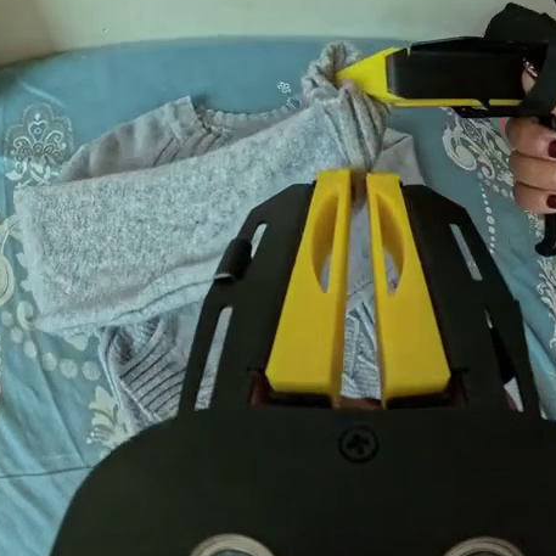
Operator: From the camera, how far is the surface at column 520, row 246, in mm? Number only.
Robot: 658
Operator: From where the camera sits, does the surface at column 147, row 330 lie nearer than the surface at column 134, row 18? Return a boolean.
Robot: True
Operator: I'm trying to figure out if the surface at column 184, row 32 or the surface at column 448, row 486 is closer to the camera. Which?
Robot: surface at column 448, row 486
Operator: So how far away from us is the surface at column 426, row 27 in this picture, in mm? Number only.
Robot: 809
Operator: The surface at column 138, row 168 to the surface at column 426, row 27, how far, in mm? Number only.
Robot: 979
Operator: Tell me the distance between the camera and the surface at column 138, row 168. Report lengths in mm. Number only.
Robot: 496
